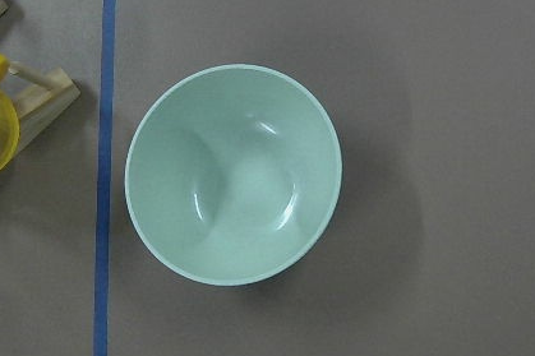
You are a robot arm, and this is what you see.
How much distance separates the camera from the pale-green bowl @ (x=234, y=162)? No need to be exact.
Estimated at 41 cm.

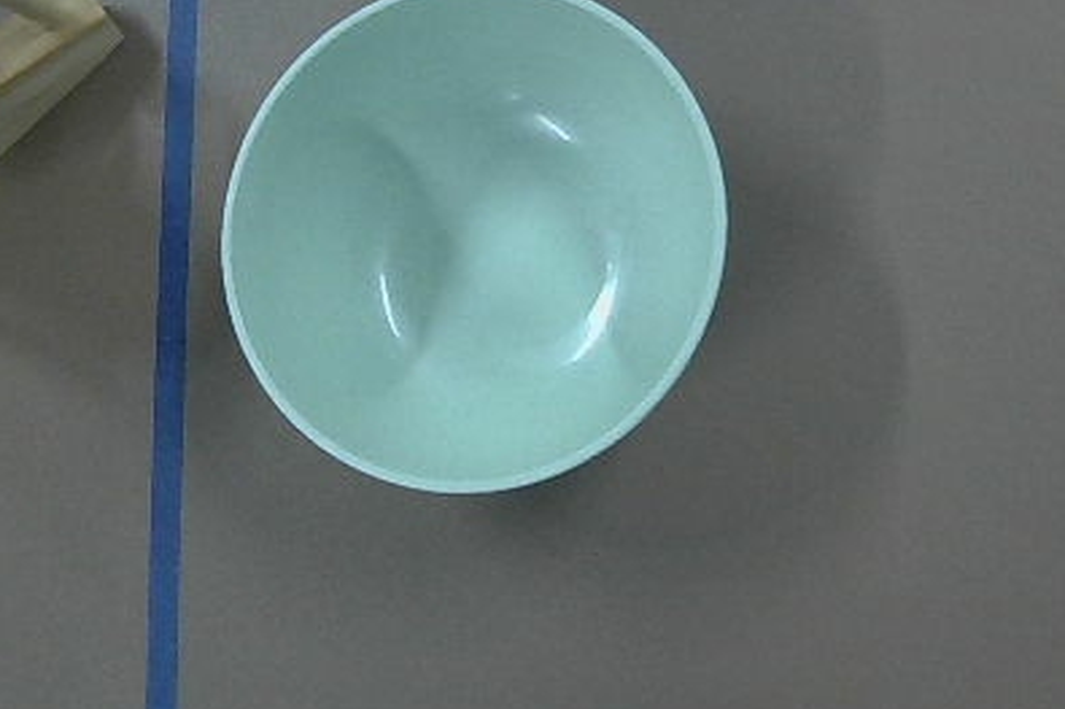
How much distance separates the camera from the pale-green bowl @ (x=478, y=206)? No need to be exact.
Estimated at 38 cm.

